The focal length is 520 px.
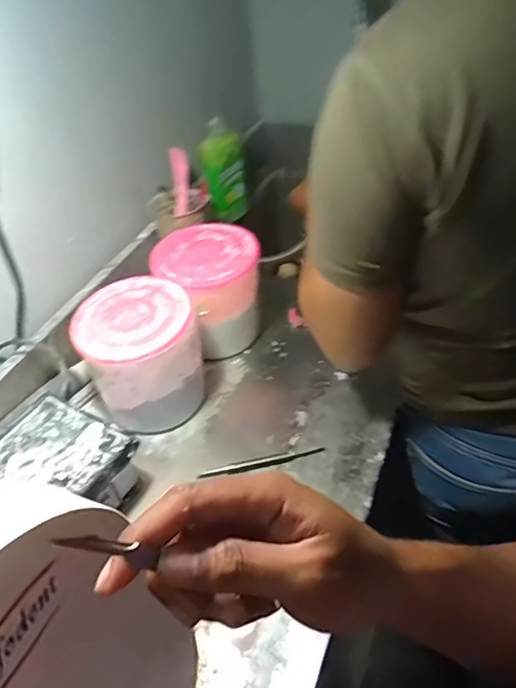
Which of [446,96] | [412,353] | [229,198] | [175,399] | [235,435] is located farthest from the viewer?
[229,198]

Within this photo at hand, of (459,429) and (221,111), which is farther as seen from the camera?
(221,111)

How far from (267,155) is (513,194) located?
41.81 inches

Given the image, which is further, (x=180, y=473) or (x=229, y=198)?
(x=229, y=198)

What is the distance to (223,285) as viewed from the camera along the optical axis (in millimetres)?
735

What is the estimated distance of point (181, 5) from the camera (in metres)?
1.354

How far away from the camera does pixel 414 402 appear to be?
0.680 meters

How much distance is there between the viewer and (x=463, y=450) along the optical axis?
64.9cm

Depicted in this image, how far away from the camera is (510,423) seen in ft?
2.006

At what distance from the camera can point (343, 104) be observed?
0.422 metres

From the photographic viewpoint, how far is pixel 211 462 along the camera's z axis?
2.286 ft

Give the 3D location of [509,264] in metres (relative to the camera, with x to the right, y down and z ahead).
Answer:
(0.223, -0.071, 0.462)

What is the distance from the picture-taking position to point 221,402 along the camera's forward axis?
0.765 m

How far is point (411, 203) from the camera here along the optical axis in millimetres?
422

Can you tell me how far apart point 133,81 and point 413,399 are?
1420 mm

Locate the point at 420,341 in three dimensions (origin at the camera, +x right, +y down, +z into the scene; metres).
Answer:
(0.191, -0.003, 0.613)

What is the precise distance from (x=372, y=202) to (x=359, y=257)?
2.27 inches

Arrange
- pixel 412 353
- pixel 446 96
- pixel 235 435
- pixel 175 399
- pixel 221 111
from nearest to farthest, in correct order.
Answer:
pixel 446 96, pixel 412 353, pixel 235 435, pixel 175 399, pixel 221 111

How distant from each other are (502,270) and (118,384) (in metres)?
0.455

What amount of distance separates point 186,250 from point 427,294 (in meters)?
0.373

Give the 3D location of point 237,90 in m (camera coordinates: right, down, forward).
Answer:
(-0.053, -0.642, 1.320)

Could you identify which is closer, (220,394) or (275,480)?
(275,480)

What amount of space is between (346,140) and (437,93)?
3.08 inches
